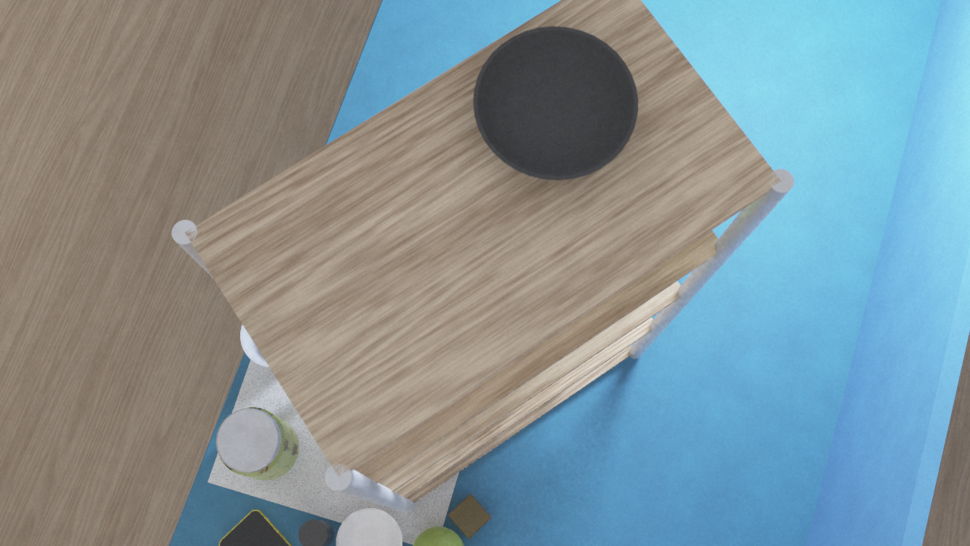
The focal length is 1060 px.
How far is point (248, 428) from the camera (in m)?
1.313
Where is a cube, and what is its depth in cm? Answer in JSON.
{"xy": [469, 516], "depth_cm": 137.9}
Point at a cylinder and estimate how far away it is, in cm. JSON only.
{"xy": [316, 533], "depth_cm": 135.1}
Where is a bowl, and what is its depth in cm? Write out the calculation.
Position in the image: (555, 103)
Endpoints: (473, 103), (637, 103)
Apparent span = 637 - 473 = 164 px
Actual span ~ 11.6 cm
Depth = focal length * actual span / apparent span = 1060 * 11.6 / 164 = 75.0 cm
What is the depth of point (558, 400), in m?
1.443
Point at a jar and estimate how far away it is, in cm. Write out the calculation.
Position in the image: (257, 444)
Endpoints: (247, 475), (268, 411)
Apparent span = sqrt((268 - 247)**2 + (475 - 411)**2) = 67 px
Actual span ~ 8.3 cm
Depth = focal length * actual span / apparent span = 1060 * 8.3 / 67 = 131.3 cm
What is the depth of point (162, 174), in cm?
226.5
